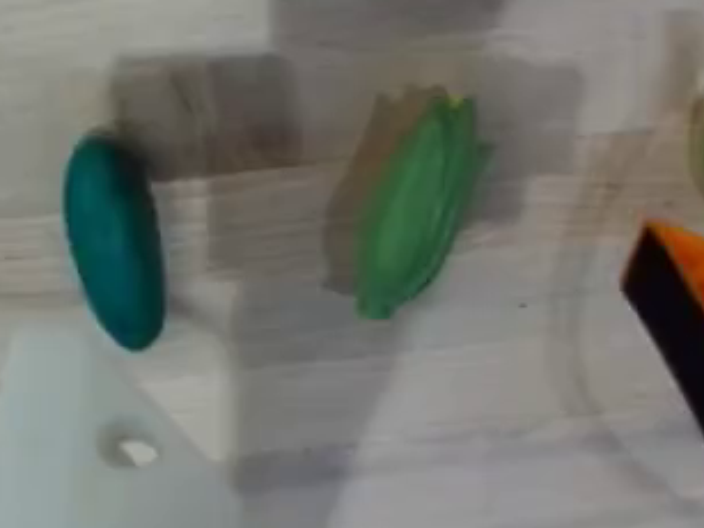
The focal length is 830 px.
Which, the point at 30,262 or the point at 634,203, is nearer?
the point at 30,262

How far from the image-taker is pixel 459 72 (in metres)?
0.344

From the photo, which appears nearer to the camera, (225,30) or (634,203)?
(225,30)

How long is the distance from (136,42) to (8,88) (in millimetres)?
54

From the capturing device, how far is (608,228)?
37.4 centimetres

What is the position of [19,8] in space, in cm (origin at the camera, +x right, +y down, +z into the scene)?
(-12.8, -9.9, 30.7)

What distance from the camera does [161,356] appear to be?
357mm

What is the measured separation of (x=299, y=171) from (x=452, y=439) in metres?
0.144

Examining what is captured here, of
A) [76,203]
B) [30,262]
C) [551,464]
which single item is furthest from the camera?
[551,464]

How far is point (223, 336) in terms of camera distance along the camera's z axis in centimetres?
35.9

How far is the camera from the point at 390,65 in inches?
13.33

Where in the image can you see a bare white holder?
[111,462]

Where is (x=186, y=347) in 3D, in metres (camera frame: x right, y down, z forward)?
(-0.072, 0.037, 0.357)

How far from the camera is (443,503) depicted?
0.400m

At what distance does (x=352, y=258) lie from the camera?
1.177ft

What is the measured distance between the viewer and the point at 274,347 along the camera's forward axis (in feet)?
1.194

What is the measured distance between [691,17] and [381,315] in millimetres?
171

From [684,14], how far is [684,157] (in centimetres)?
5.7
